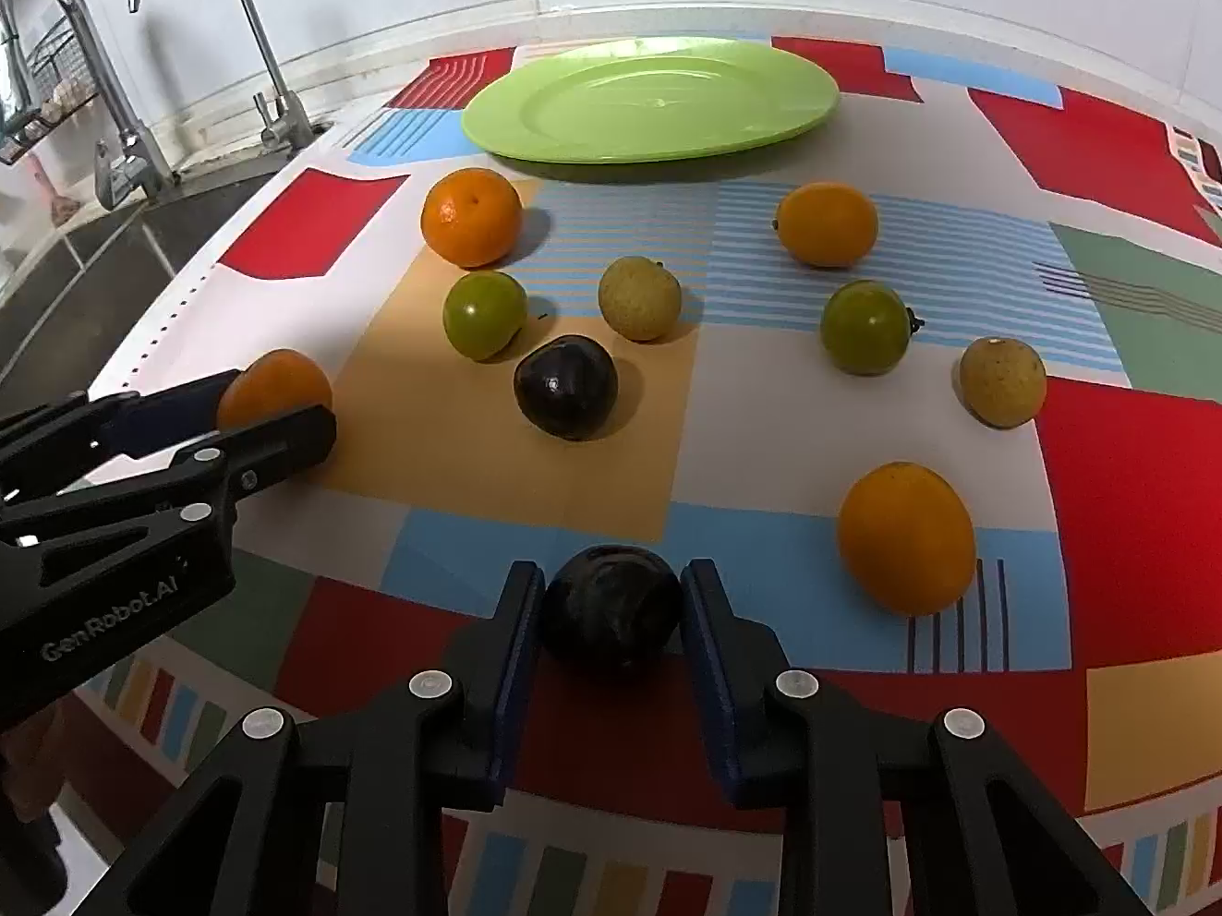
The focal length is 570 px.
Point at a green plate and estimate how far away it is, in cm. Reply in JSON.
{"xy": [631, 99], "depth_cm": 30.8}
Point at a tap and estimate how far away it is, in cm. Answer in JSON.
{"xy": [287, 127], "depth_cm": 39.2}
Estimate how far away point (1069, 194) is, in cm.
22.1
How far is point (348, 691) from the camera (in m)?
0.122
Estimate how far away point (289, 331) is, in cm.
21.6
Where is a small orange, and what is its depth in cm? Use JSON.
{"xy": [472, 211], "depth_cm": 19.7}
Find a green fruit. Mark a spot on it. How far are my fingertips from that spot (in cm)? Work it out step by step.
Where the fingertips would meet: pixel (616, 580), depth ≈ 12.9 cm
Green fruit: pixel (488, 303), depth ≈ 17.1 cm
Forward = object depth − fingertip depth = 17.1 − 12.9 = 4.2 cm
Right of the fingertips ≈ -3.9 cm
Down from the fingertips ≈ -7.4 cm
Straight-line distance = √(forward² + right² + down²) = √(4.2² + (-3.9)² + (-7.4)²) = 9.4 cm
